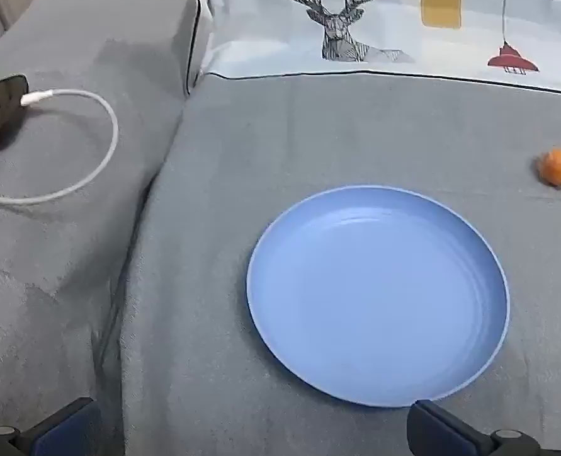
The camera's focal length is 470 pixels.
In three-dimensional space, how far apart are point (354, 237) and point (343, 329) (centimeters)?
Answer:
About 8.5 centimeters
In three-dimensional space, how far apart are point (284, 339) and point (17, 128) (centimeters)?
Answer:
About 23.7 centimeters
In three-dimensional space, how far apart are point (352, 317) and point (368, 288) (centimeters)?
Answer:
About 2.9 centimeters
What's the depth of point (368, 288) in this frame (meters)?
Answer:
About 0.354 meters
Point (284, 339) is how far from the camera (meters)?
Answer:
About 0.322 meters
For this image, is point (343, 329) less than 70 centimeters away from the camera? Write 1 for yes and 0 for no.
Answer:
1
